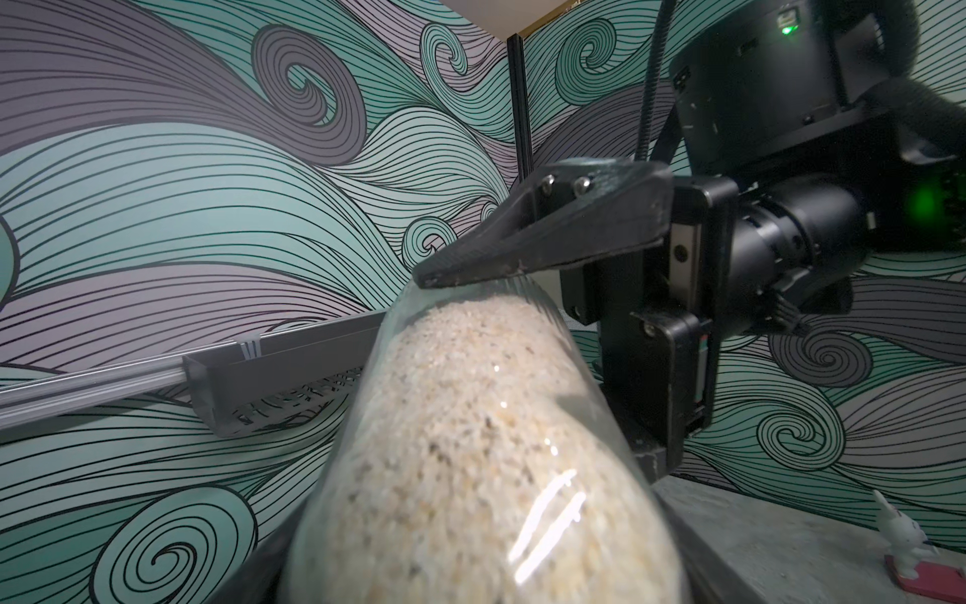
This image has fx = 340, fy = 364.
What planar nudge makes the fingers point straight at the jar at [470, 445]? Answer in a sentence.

The lateral and vertical move bringing the gripper in line with the jar at [470, 445] is 0.1 inches left and 1.5 inches up.

